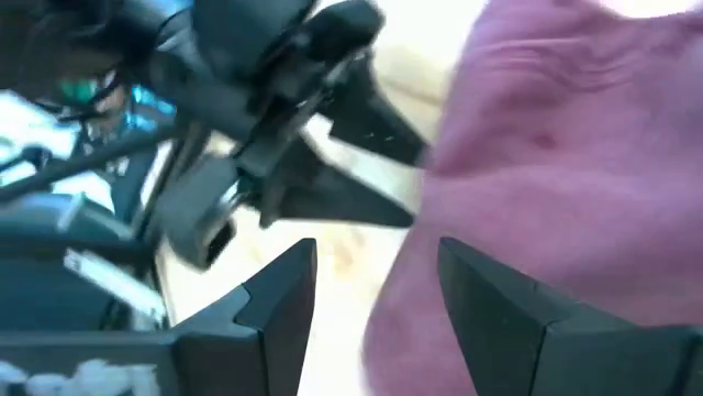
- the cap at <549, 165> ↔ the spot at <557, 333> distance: 123 millimetres
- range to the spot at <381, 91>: 272 millimetres
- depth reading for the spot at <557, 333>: 56 millimetres
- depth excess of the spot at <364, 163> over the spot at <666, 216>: 139 millimetres
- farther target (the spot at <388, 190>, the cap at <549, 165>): the spot at <388, 190>
